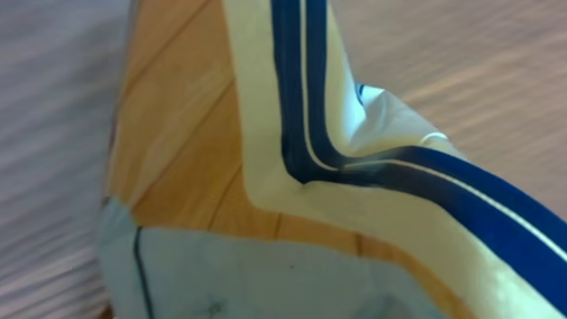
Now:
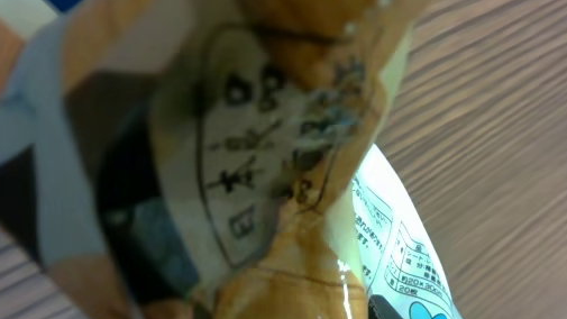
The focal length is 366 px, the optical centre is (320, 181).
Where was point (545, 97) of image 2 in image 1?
[541, 189]
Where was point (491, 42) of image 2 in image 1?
[493, 148]
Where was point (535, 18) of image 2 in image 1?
[531, 131]
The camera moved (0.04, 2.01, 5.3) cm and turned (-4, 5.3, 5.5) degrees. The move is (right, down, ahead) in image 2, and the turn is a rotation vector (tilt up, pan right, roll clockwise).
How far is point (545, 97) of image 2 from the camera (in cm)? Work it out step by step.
In image 1: (541, 189)
Lens distortion: small
With the camera's turn undone = (541, 189) rotated by (4, -5.3, -5.5) degrees = (496, 145)
Parallax in x = 496 - 545 = -49 px
Pixels from centre = 496 - 320 = 176 px
Depth = (focal length · move right - pixels from centre · move ahead) / parallax = (366 · 0.04 - 176 · 5.3) / (-49) = (14.64 - 932.8) / (-49) = -918.16 / (-49) = 18.7 cm
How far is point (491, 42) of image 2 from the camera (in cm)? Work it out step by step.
In image 1: (493, 148)
Lens distortion: small
With the camera's turn undone = (493, 148) rotated by (4, -5.3, -5.5) degrees = (450, 109)
Parallax in y = 109 - 42 = 67 px
Pixels from centre = 109 - 181 = -72 px
Depth = (focal length · move down - pixels from centre · move ahead) / parallax = (366 · 2.01 - (-72) · 5.3) / 67 = (735.66 - (-381.6)) / 67 = 1117.26 / 67 = 16.7 cm
